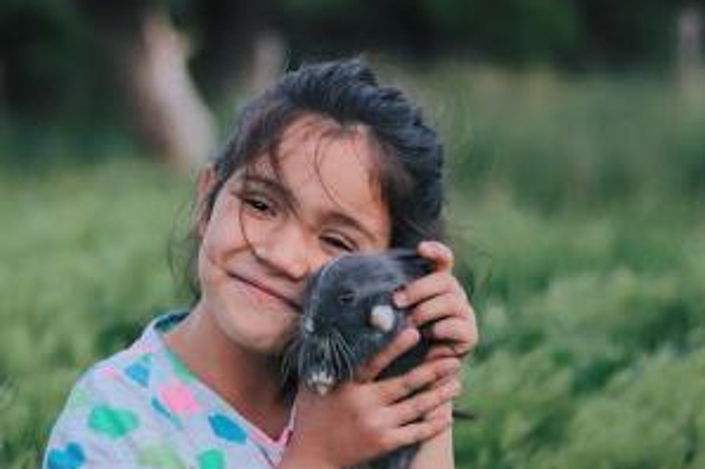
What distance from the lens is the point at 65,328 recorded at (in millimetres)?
3684

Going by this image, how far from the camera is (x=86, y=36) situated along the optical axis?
22.1 m

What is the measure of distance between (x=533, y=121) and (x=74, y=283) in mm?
5813

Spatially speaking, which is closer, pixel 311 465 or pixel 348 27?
pixel 311 465

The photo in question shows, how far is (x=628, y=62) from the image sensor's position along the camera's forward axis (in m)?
21.4

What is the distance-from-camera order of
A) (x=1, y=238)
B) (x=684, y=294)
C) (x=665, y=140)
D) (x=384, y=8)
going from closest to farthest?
(x=684, y=294), (x=1, y=238), (x=665, y=140), (x=384, y=8)

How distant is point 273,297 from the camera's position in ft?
5.96

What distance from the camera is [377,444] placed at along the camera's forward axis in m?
1.73

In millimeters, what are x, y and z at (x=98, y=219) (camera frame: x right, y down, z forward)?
(-1470, -89, 7091)

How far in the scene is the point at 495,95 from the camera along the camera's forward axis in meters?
10.6

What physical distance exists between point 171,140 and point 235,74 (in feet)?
19.9

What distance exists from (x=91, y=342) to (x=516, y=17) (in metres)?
15.5

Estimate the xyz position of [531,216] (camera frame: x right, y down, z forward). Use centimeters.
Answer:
(100, -10, 698)

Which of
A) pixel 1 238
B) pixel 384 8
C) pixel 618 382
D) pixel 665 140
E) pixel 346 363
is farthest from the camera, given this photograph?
pixel 384 8

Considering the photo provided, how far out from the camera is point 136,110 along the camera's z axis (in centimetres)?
1332

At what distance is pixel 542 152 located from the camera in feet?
30.4

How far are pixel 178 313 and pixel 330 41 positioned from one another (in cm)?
2000

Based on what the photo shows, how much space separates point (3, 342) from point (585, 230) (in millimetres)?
3613

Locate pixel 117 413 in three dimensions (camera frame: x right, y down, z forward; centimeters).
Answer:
(-34, 26, 175)

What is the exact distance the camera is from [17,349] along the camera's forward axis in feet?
11.1

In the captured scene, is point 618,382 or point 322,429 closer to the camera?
point 322,429

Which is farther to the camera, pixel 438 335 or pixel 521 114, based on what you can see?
pixel 521 114

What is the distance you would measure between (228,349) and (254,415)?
11cm
